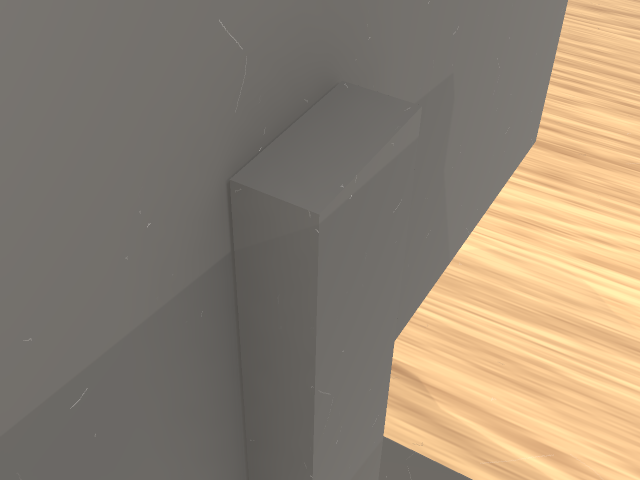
Tell me how far it is between the point at (353, 9) and the point at (508, 165). Report lengths in inches. Reply in plain English.
Looks like 10.6 in.
Do you think the point at (508, 165) or the point at (342, 35) is closer to the camera? Reply in plain English.
Looks like the point at (342, 35).
What's the distance from my viewpoint to the point at (445, 232) in inches? Reply in plain English.
Depth: 15.9 in.
Measure the point at (342, 35) to the point at (459, 246), straight line. Report lengths in inches. Reply in plain English.
Approximately 9.1 in.
In this picture, how far from the camera is the point at (271, 333) in inches? Reply in plain English.
It's about 8.9 in away.
